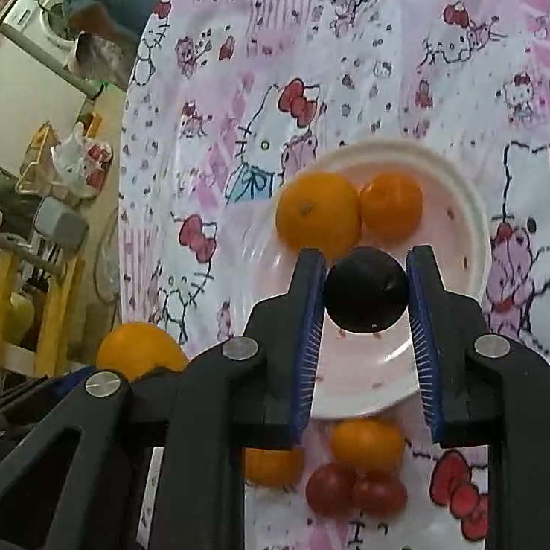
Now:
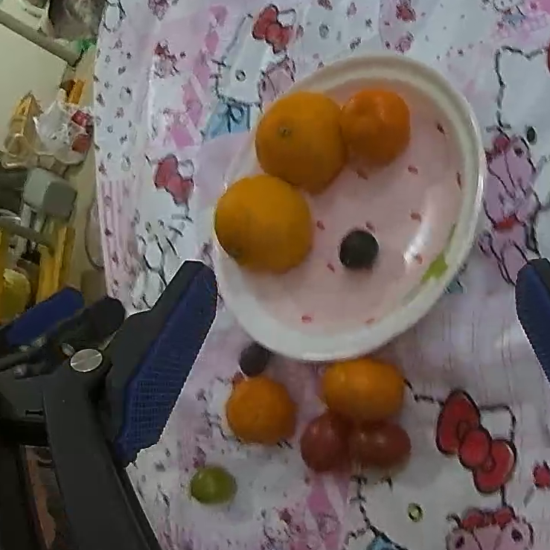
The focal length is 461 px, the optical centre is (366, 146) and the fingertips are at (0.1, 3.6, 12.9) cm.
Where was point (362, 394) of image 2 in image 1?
[366, 448]
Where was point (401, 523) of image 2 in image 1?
out of view
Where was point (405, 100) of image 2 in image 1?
[420, 185]
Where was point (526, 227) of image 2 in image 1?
[521, 309]
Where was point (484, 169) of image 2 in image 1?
[489, 254]
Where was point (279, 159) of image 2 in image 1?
[298, 234]
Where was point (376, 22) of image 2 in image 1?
[396, 106]
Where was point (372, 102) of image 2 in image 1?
[389, 186]
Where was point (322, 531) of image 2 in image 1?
out of view
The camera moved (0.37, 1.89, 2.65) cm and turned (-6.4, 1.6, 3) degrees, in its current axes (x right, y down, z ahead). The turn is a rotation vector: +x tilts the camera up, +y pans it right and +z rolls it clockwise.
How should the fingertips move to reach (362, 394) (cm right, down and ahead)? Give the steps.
In image 1: (366, 448)
Lens distortion: too large to triangulate
Depth by eye ~ 20.3 cm
Right of the camera ~ -0.2 cm
Down from the camera ~ 12.2 cm
From the fingertips = (right, down, depth) - fingertips = (-0.2, 12.2, 20.3) - (0.1, 3.6, 12.9) = (-0.3, 8.6, 7.4) cm
Between the fingers? no
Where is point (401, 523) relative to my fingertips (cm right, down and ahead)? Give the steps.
In image 1: out of view, so can't triangulate
Depth by eye ~ 17.8 cm
Right of the camera ~ 1.8 cm
Down from the camera ~ 19.5 cm
From the fingertips = (right, down, depth) - fingertips = (1.8, 19.5, 17.8) - (0.1, 3.6, 12.9) = (1.7, 15.9, 4.9) cm
Between the fingers? no
